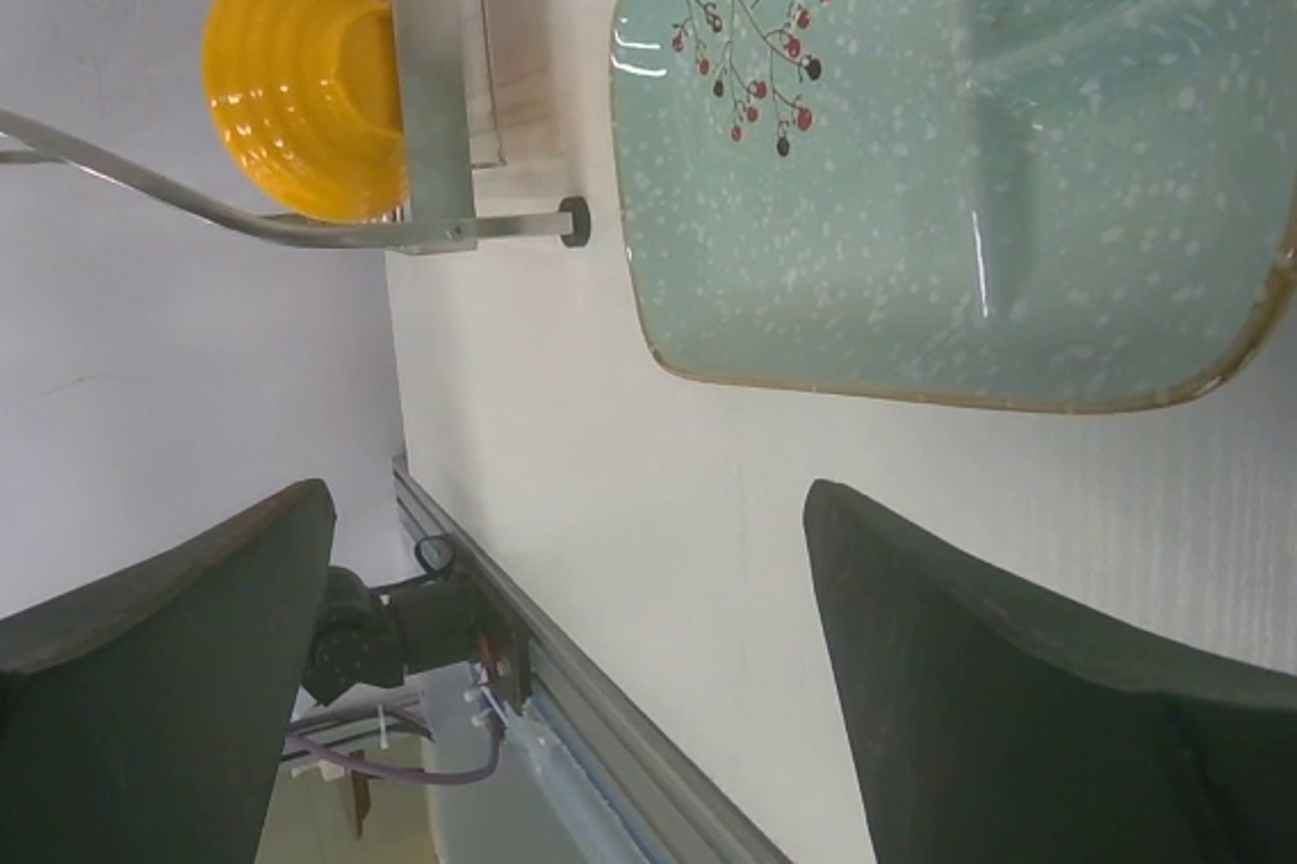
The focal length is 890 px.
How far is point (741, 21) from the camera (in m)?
0.262
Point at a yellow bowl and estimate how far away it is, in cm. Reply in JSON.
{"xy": [302, 87], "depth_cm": 37.2}
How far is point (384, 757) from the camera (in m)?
1.002
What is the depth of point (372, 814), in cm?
275.6
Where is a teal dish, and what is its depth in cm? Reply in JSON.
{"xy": [956, 99], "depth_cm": 19.5}
